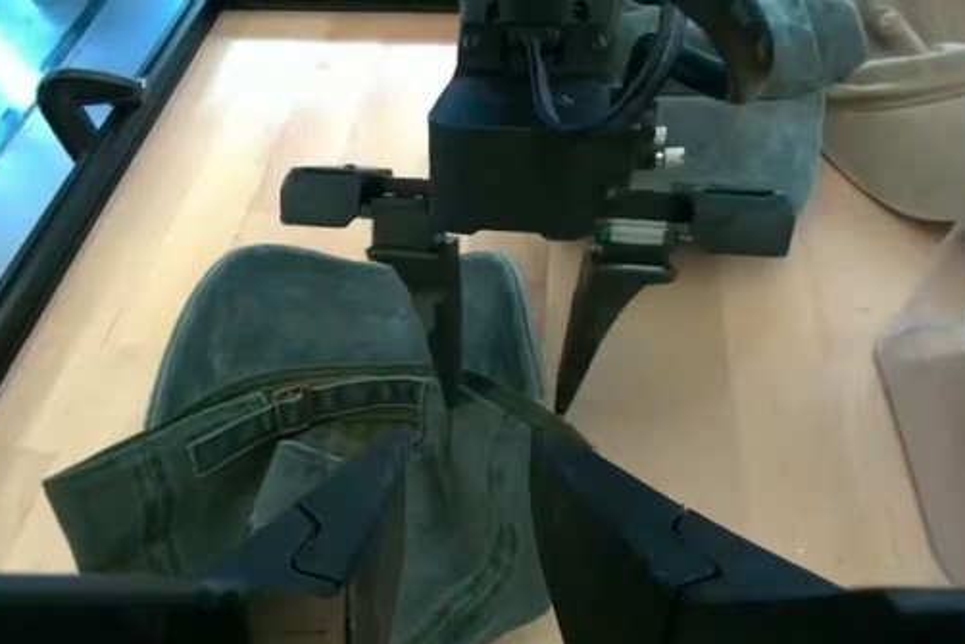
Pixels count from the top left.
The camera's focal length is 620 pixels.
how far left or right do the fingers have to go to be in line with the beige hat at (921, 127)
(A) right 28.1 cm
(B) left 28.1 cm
(A)
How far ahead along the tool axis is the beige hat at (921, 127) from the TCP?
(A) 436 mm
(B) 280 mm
(B)
